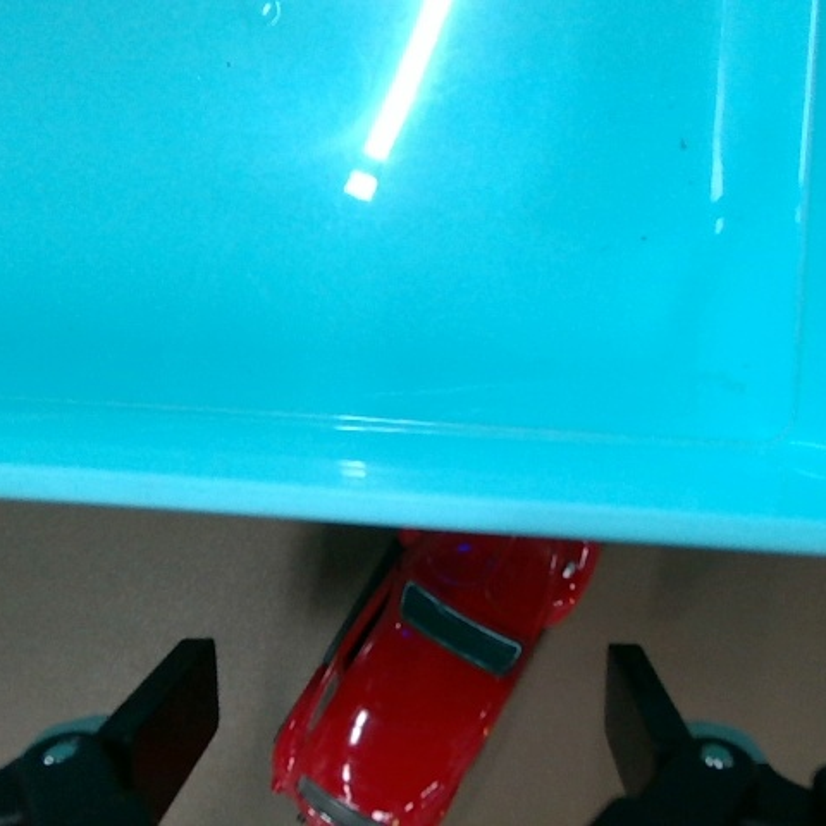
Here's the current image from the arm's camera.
Operator: depth of the red beetle toy at pixel (432, 689)
(Unit: inches) Just the number.
Robot: 6.4
